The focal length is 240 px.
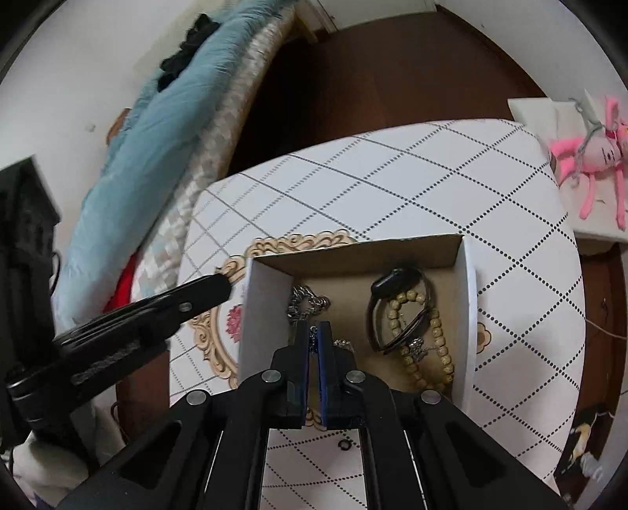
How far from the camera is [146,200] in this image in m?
0.39

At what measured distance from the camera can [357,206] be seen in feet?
0.83

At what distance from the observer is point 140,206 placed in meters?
0.39

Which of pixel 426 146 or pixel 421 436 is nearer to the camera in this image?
pixel 421 436

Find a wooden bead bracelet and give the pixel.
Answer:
(439,348)

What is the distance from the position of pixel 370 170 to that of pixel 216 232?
0.25 m

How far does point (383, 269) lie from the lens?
21.0 cm

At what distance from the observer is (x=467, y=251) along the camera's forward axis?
0.13 metres

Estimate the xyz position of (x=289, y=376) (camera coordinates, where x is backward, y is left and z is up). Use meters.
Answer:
(-0.081, 0.008, -0.040)

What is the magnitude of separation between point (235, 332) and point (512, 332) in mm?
305

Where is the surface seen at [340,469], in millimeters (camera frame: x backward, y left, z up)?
(-183, -29, -210)

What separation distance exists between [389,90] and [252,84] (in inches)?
24.06

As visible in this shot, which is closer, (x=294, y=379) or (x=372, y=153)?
(x=294, y=379)

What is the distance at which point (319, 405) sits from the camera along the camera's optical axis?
0.22 metres

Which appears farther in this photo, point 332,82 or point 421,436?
point 332,82

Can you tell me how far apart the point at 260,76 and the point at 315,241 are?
774 mm

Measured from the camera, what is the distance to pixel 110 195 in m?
0.35

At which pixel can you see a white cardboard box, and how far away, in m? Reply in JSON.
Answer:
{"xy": [469, 297], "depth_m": 0.121}

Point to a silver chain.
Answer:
(308, 304)

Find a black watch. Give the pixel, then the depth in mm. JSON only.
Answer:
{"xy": [397, 281], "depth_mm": 184}

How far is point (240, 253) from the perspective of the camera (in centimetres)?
32.2
